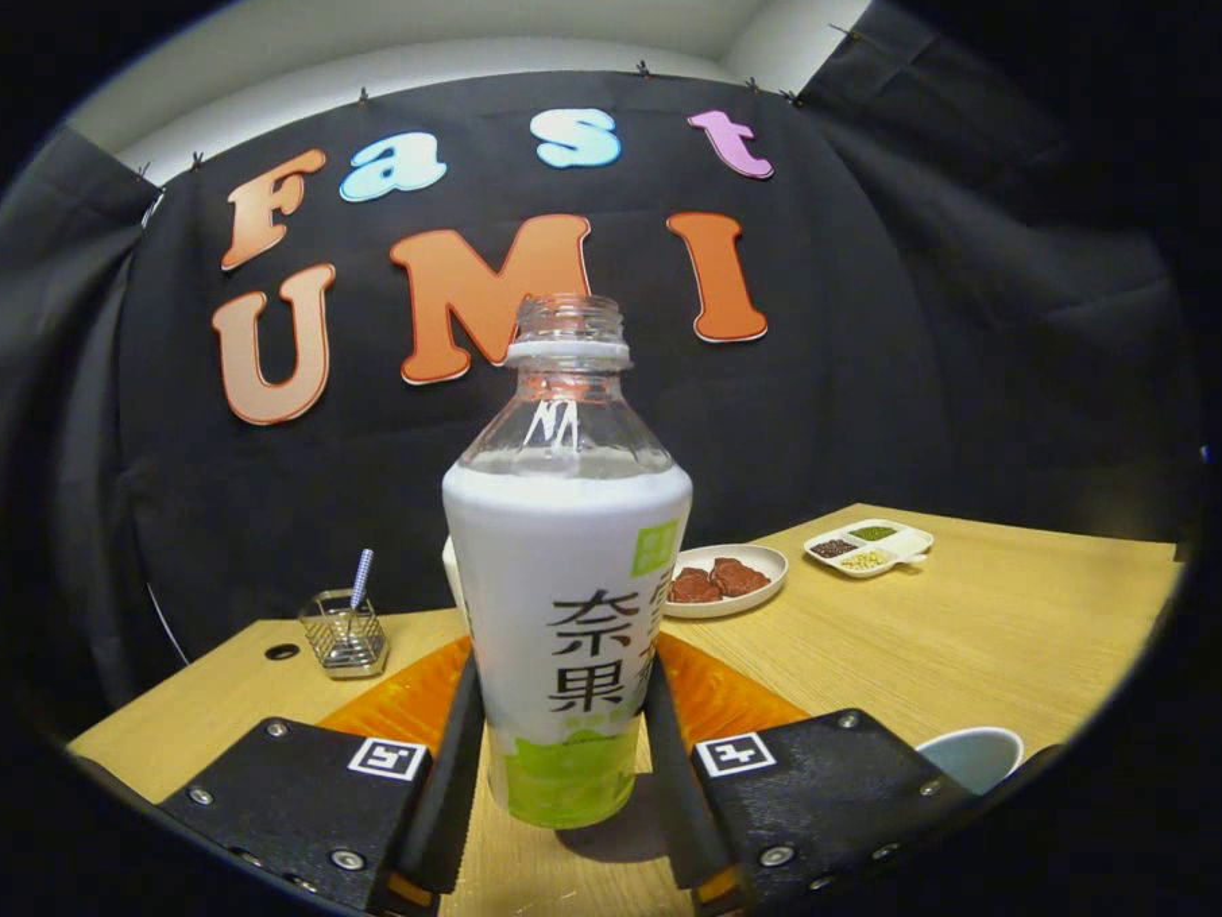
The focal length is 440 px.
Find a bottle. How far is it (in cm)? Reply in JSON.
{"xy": [567, 487], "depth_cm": 8.4}
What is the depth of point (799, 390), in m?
0.75
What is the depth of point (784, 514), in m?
0.74
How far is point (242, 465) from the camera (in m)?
0.63
